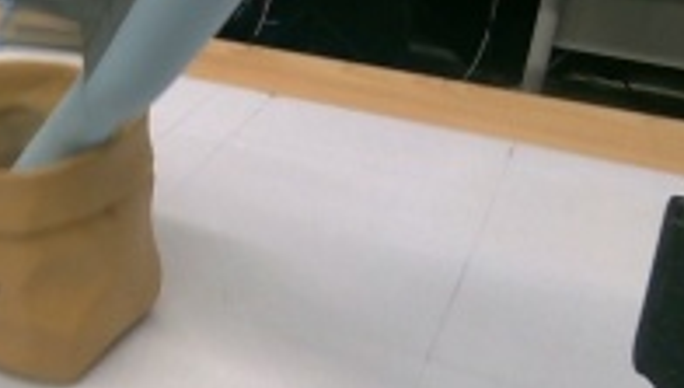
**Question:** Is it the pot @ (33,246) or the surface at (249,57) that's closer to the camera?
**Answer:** pot @ (33,246)

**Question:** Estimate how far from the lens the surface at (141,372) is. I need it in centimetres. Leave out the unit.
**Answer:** 22.8

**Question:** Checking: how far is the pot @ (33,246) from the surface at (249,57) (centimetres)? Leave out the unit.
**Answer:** 30.6

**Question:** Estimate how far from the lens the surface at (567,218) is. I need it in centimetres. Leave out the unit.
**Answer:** 32.3

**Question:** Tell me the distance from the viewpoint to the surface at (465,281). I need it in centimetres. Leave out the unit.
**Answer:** 28.2

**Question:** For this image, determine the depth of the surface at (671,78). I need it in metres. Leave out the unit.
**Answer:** 2.041

